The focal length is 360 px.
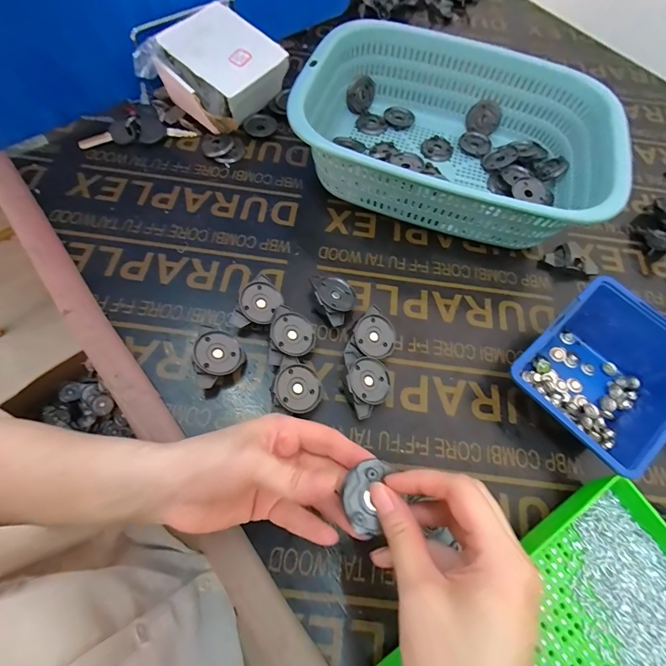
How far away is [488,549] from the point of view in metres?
0.16

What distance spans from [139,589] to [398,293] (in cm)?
36.0

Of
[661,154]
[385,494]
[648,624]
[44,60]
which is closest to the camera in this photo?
[385,494]

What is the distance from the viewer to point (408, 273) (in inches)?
15.61

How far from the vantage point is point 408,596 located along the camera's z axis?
0.17 meters

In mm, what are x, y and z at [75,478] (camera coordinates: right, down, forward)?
(-173, 98, 239)

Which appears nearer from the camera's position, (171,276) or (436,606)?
(436,606)

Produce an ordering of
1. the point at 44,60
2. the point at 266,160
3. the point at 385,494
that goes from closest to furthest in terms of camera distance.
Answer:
the point at 385,494 → the point at 44,60 → the point at 266,160

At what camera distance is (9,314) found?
120.7cm

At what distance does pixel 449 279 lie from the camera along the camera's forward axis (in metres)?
0.40

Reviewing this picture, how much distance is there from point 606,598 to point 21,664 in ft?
1.23

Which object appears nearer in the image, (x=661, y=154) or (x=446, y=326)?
(x=446, y=326)

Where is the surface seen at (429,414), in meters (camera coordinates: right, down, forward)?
(0.090, 0.076, 0.332)

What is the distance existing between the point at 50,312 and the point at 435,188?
1.42 metres

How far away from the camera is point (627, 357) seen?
0.37 meters

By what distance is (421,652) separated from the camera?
0.16m

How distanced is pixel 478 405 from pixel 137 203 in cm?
43.1

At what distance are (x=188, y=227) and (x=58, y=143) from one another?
0.742ft

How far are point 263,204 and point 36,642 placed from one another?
1.327 feet

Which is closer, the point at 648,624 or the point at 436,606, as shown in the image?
the point at 436,606

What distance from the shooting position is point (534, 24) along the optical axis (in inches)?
25.08

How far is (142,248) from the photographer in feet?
1.27

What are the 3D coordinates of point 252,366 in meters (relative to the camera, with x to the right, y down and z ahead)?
(-0.077, 0.032, 0.341)
